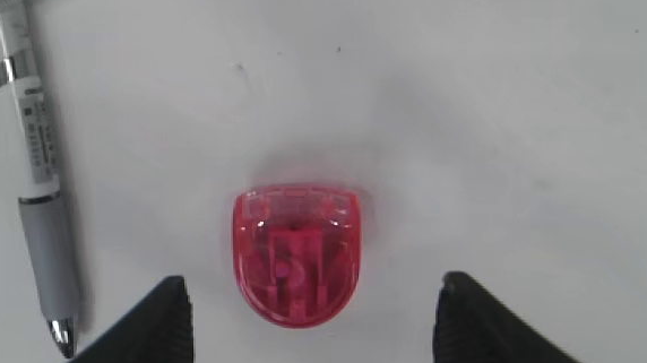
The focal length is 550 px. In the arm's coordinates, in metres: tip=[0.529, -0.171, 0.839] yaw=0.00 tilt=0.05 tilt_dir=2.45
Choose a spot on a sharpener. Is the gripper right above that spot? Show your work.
Sharpener: pixel (295, 253)
Going straight down, the gripper lands at: (312, 213)
Gap right in the picture ≈ -0.005 m
Gap up in the picture ≈ -0.011 m
Picture right, in the arm's axes = (cos(yaw), sin(yaw)) = (cos(0.00), sin(0.00)) = (1.000, 0.000)
Picture up, in the arm's axes = (-sin(yaw), cos(yaw)) = (0.000, 1.000)
Move = gap right · picture right + gap up · picture up = -0.005 · (1.000, 0.000) + (-0.011) · (0.000, 1.000) = (-0.005, -0.011) m
New position = tip + move = (0.529, -0.171) + (-0.005, -0.011) = (0.524, -0.182) m
Distance to move = √((-0.005)² + (-0.011)²) = 0.012 m
Lined up (within 0.02 m)? 0.012 < 0.02, so yes
